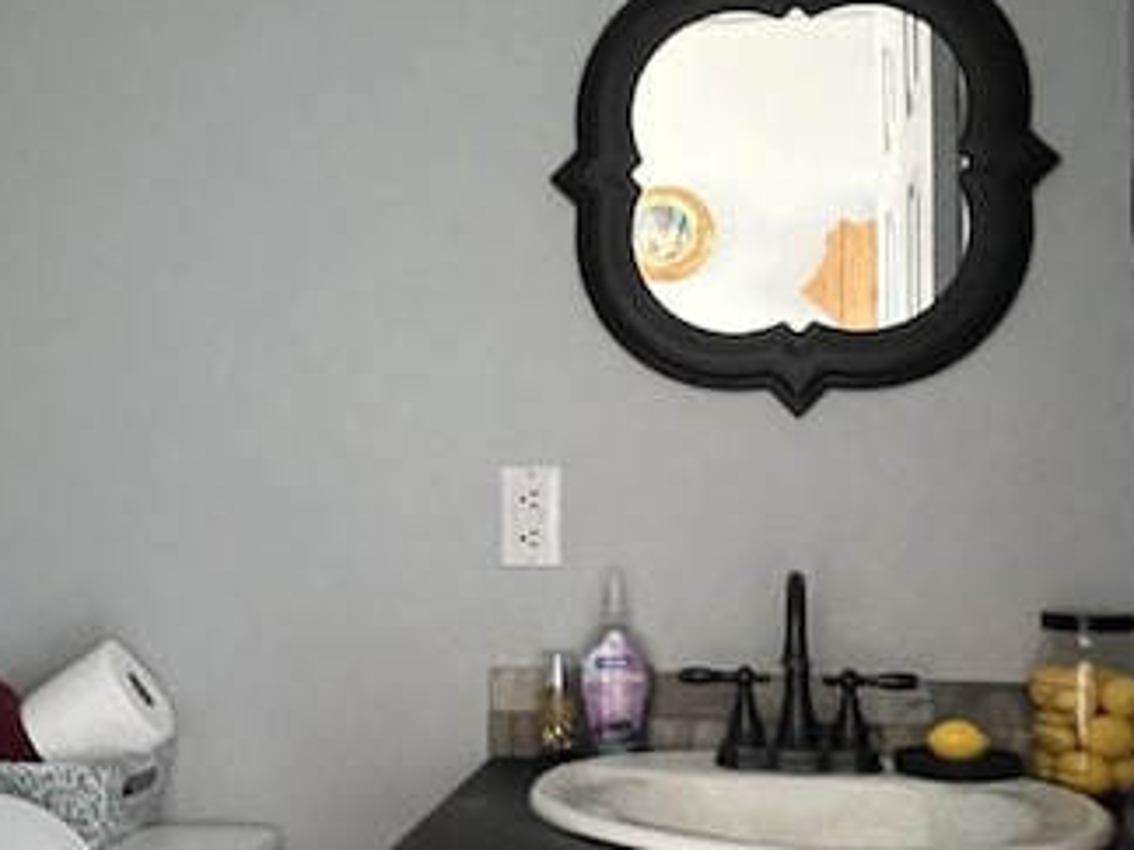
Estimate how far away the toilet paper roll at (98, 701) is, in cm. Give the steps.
Endpoints: (20, 712), (174, 713)
True size: about 17.6 cm
Size in pixels = sqrt((174 - 20)^2 + (713 - 712)^2) = 154 px
Focal length: about 1390 px
Depth = focal length * true size / size in pixels = 1390 * 17.6 / 154 = 158.9 cm
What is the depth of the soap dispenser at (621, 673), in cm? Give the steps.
Endpoints: (616, 571), (616, 752)
True size: about 20.4 cm
Size in pixels = 752 - 571 = 181 px
Depth = focal length * true size / size in pixels = 1390 * 20.4 / 181 = 156.7 cm
